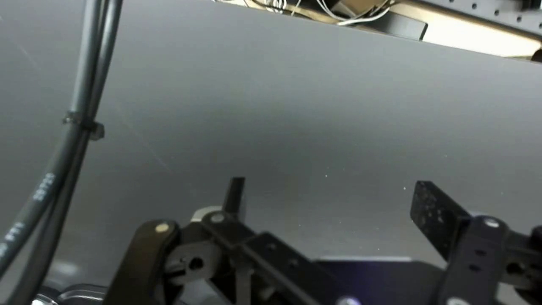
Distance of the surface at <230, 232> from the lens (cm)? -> I'd say 10.7 centimetres.
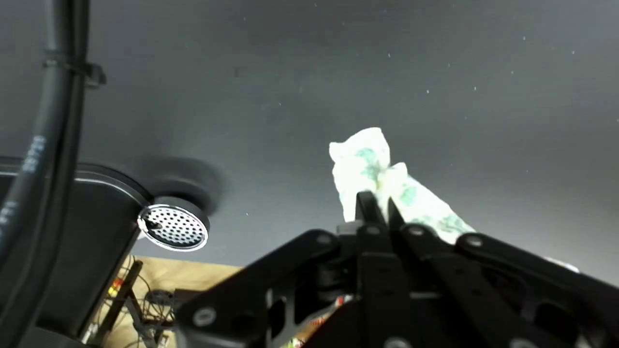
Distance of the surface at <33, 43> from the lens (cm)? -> I'd say 35.0 centimetres.
